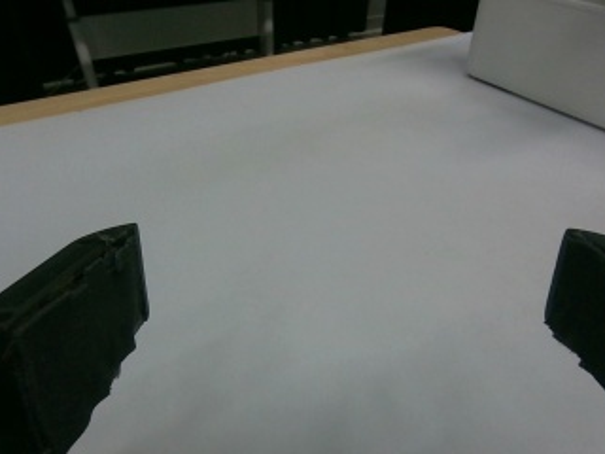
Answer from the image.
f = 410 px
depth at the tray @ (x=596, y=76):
35.6cm
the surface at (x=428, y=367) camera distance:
18.4cm
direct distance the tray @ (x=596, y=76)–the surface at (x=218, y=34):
165.5cm
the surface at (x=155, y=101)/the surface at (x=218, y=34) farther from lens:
the surface at (x=218, y=34)
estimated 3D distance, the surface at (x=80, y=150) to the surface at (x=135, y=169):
5.5cm
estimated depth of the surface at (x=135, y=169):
30.0cm
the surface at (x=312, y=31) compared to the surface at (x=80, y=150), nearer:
the surface at (x=80, y=150)
